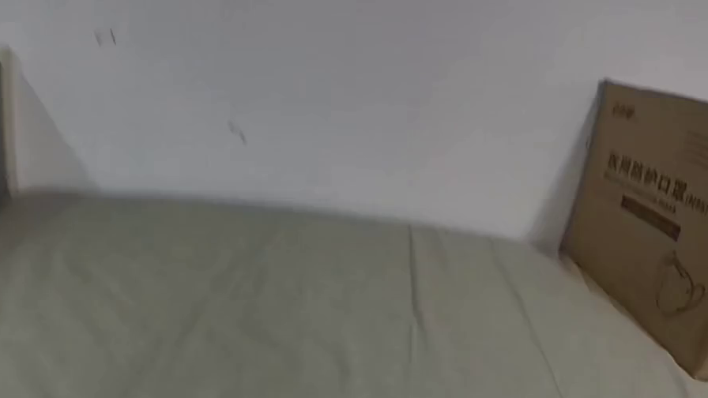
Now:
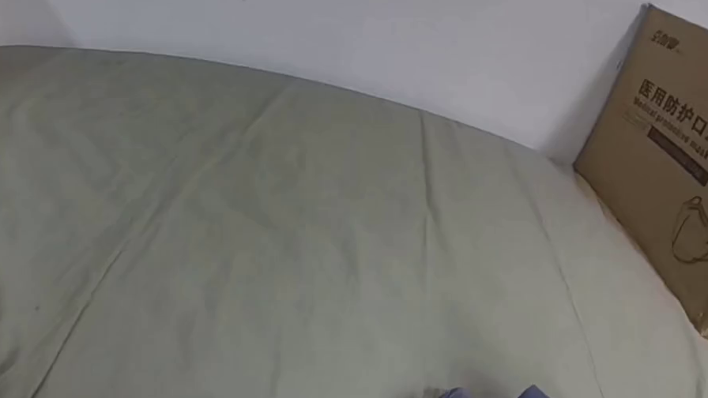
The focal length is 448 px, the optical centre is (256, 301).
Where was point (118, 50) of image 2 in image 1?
[135, 192]
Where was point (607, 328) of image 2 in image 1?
[589, 393]
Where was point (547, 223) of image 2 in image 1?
[530, 308]
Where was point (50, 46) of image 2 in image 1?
[74, 189]
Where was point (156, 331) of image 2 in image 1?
out of view
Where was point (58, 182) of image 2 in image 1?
[94, 316]
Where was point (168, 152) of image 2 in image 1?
[185, 288]
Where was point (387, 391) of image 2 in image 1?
out of view
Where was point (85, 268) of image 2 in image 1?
[123, 387]
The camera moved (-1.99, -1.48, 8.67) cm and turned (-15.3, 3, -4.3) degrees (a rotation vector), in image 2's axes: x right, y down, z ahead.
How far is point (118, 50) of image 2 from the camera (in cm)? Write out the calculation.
In image 1: (135, 192)
Lens distortion: too large to triangulate
Depth ~ 85.5 cm
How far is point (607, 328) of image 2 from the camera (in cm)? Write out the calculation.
In image 1: (589, 393)
Lens distortion: too large to triangulate
Depth ~ 46.0 cm
